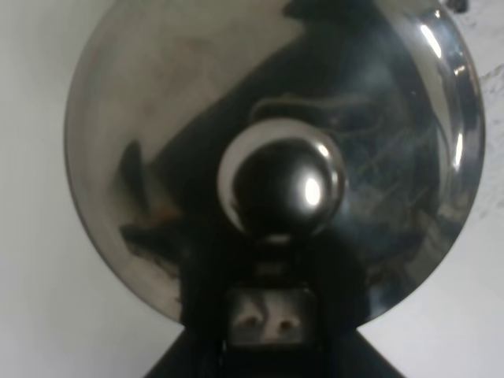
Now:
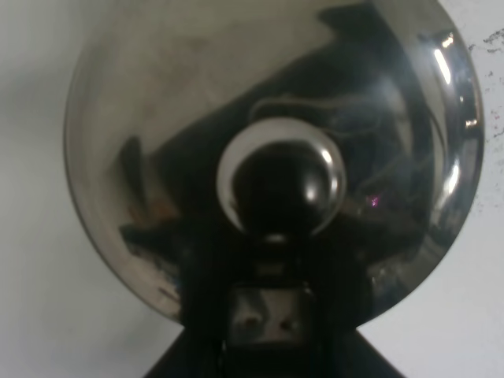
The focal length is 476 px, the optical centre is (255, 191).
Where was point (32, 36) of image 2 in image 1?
[59, 189]
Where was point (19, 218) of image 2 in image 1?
[61, 319]
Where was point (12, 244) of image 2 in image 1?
[57, 339]
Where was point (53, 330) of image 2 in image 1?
out of view
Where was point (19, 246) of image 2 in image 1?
[62, 340]
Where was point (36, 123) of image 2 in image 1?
[67, 249]
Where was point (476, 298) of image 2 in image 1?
[407, 342]
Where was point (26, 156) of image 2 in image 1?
[62, 274]
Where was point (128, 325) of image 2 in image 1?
out of view
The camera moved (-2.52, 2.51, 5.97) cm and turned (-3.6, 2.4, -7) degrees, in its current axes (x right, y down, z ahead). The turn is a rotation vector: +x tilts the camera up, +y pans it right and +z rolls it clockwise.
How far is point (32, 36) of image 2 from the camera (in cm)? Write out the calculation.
In image 1: (59, 189)
Lens distortion: small
Without the rotation = (59, 189) rotated by (3.6, -2.4, 7) degrees = (38, 133)
Disparity in y = 133 - 36 = 97 px
Pixels from centre = 133 - 191 = -58 px
Depth = (focal length * move down - pixels from centre * move ahead) / disparity = (476 * 2.51 - (-58) * 5.97) / 97 = (1194.76 - (-346.26)) / 97 = 1541.02 / 97 = 15.9 cm
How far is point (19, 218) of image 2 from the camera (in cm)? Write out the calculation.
In image 1: (61, 319)
Lens distortion: small
Without the rotation = (61, 319) rotated by (3.6, -2.4, 7) degrees = (28, 264)
Disparity in y = 264 - 218 = 46 px
Pixels from centre = 264 - 191 = 73 px
Depth = (focal length * move down - pixels from centre * move ahead) / disparity = (476 * 2.51 - 73 * 5.97) / 46 = (1194.76 - 435.81) / 46 = 758.95 / 46 = 16.5 cm
